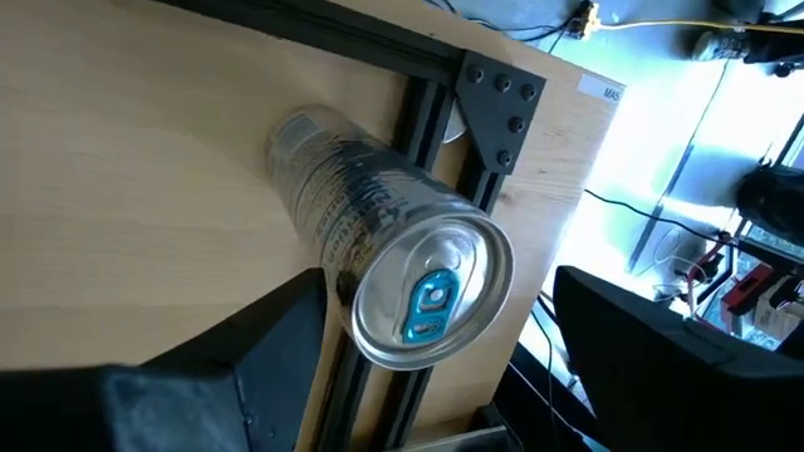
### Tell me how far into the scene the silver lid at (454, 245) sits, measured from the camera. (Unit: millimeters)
Estimated at 117 mm.

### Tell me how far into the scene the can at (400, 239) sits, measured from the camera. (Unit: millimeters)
Estimated at 106 mm.

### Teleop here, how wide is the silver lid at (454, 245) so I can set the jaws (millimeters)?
53 mm wide.

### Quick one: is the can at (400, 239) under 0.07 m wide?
Yep.

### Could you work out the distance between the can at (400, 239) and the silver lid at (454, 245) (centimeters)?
It comes to 1.9 cm.

